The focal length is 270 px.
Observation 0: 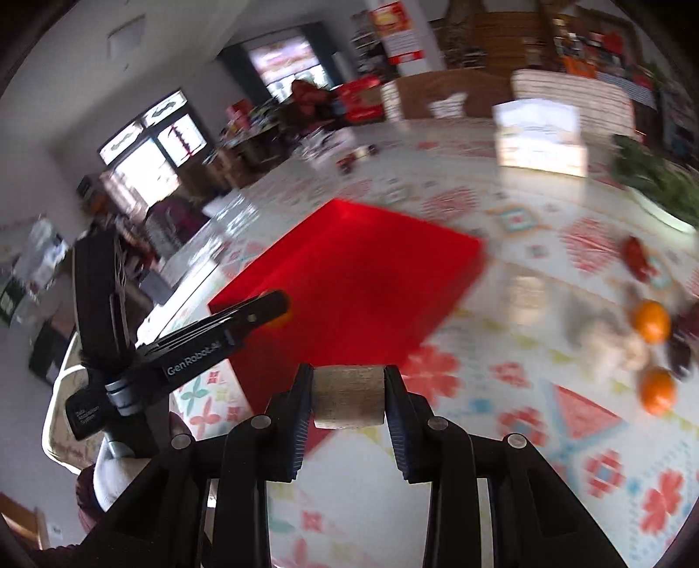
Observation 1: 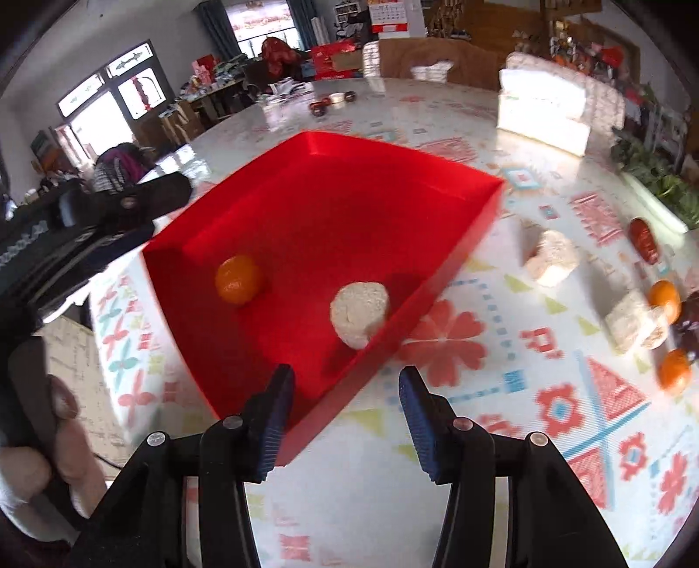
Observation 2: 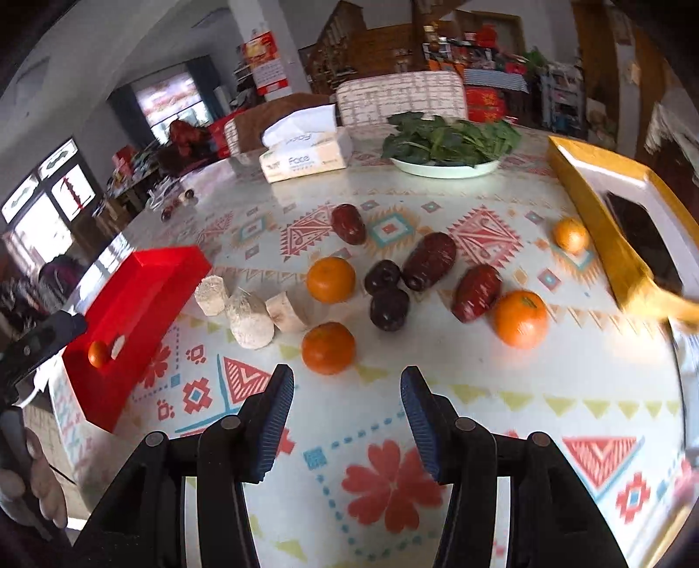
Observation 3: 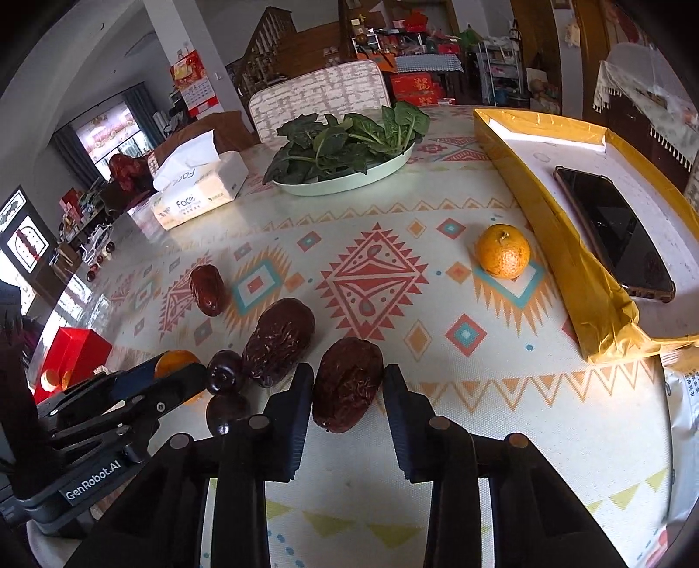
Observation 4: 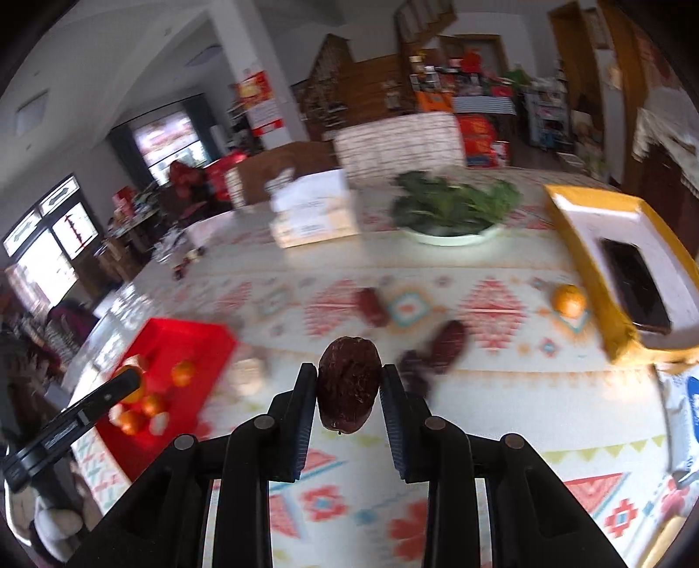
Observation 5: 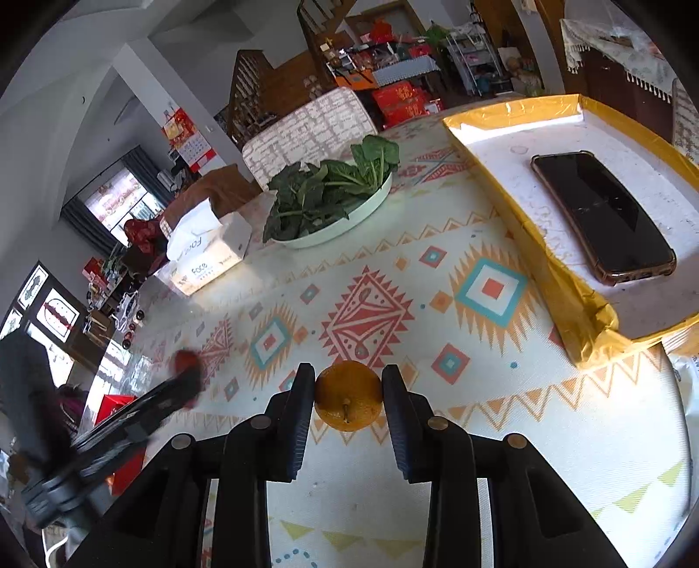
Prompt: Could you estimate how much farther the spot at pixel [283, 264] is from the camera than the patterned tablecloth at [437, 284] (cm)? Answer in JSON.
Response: {"estimate_cm": 12.6}

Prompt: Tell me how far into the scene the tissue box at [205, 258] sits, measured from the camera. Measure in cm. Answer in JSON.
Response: {"estimate_cm": 35.9}

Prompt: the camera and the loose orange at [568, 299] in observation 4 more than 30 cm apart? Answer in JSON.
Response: {"estimate": false}

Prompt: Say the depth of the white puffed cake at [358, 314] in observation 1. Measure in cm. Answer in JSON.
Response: {"estimate_cm": 13.0}

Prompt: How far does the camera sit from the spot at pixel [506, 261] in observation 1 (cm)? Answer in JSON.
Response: {"estimate_cm": 16.3}

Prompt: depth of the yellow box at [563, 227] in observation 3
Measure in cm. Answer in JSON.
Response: {"estimate_cm": 10.5}

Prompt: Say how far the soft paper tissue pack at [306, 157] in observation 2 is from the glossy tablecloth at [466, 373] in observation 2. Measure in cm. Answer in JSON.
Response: {"estimate_cm": 37.6}

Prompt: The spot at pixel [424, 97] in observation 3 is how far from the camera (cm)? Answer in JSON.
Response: {"estimate_cm": 152.8}

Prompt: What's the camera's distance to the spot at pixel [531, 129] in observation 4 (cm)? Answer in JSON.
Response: {"estimate_cm": 236.3}

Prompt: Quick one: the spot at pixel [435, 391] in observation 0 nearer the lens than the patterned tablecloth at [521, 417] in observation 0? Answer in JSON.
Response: {"estimate": false}

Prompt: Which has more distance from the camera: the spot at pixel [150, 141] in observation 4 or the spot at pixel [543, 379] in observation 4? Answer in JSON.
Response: {"estimate": "spot at pixel [150, 141] in observation 4"}

